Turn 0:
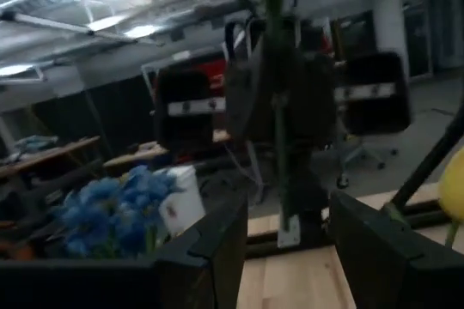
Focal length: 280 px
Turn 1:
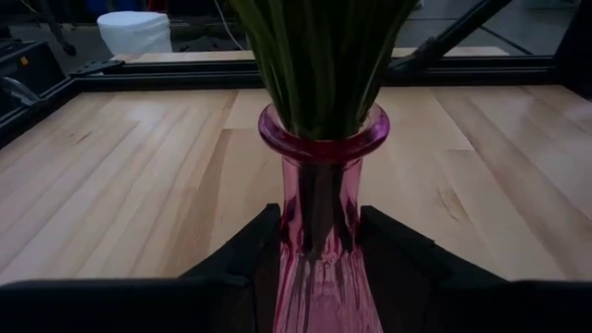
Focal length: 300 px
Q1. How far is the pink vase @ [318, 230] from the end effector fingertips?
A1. roughly 16 mm

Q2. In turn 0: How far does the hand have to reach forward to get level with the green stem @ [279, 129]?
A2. roughly 92 mm

